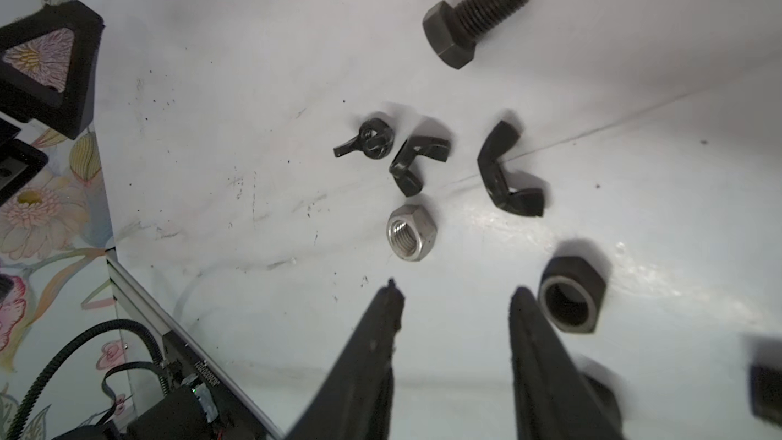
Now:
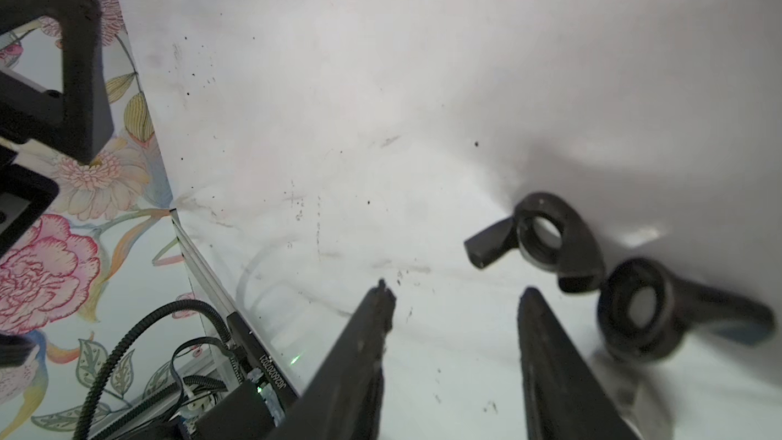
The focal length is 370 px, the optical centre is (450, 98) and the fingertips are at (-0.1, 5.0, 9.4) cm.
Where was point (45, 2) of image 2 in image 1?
[67, 18]
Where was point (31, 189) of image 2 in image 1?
[27, 157]
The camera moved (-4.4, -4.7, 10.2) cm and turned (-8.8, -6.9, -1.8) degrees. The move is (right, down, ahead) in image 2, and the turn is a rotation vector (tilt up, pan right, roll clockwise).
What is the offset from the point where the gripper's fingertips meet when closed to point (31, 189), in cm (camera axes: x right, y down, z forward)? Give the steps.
Same point in image 1: (27, 157)
Lens distortion: small
With the camera's turn undone = (27, 157) rotated by (8.8, 6.9, 1.8) degrees = (120, 85)
Shift in y = 85 − 189 = -104 px
Pixels from centre = 85 − 98 = -13 px
Depth = (focal length × move down − pixels from centre × move ahead) / shift = (370 × (-4.7) − (-13) × 10.2) / (-104) = (-1739 − (-132.6)) / (-104) = -1606.4 / (-104) = 15.4 cm
Right of the camera ≈ -17.5 cm
Down from the camera ≈ 3.6 cm
From the fingertips = (right, down, depth) − fingertips = (-17.5, 3.6, 15.4) − (-0.1, 5.0, 9.4) = (-17.4, -1.4, 6.0) cm
If I closed now, would that point be between the fingertips? no
